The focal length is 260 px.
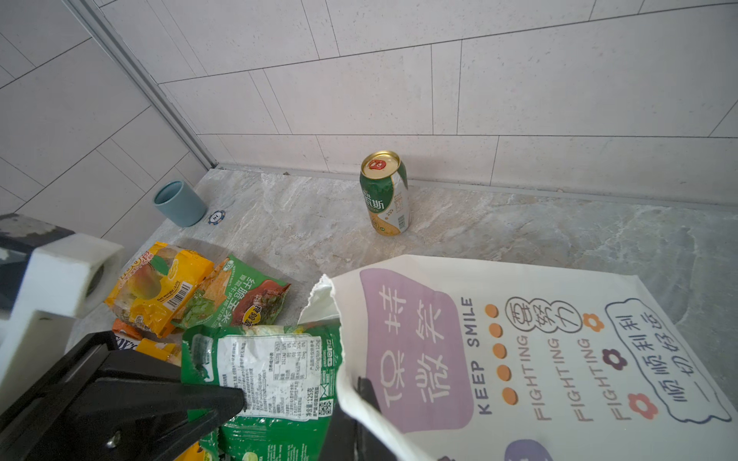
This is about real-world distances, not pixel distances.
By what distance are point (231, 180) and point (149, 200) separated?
21.1 cm

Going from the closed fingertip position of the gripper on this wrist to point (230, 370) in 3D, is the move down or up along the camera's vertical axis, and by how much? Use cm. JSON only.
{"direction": "down", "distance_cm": 2.0}

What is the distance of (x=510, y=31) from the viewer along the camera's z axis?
29.5cm

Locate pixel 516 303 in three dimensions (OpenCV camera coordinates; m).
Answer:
(0.114, 0.036, 0.183)

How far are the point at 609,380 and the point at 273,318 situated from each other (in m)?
0.365

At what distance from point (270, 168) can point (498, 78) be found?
0.513 metres

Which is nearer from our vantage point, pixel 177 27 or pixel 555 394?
pixel 555 394

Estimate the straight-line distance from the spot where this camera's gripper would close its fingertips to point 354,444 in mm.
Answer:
27

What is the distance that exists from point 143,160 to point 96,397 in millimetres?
682

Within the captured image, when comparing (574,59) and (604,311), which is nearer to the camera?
(604,311)

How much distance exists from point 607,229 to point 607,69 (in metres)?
0.178

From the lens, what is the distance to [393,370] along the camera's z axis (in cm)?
11.8

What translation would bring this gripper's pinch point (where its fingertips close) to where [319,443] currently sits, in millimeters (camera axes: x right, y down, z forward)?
(-23, 68, 74)

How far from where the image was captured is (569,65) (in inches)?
11.67

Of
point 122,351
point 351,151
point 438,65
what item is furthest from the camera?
point 351,151

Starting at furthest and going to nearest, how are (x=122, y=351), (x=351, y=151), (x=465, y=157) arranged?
(x=351, y=151) > (x=465, y=157) > (x=122, y=351)

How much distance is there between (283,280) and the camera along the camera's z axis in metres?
0.436

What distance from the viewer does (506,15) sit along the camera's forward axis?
0.286 metres

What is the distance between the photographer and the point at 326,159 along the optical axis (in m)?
0.570

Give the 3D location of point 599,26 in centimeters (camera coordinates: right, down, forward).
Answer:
(24.8, -21.2, 26.5)

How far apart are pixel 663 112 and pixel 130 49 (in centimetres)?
89.9

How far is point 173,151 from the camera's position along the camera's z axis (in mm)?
678

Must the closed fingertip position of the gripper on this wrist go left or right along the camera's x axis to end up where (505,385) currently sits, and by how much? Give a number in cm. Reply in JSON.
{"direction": "right", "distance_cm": 8.5}

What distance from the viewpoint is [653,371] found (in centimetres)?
15.6

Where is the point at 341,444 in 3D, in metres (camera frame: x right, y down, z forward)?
(-0.004, 0.046, 0.065)

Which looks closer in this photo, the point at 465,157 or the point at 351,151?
the point at 465,157

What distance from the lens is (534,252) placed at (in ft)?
1.140
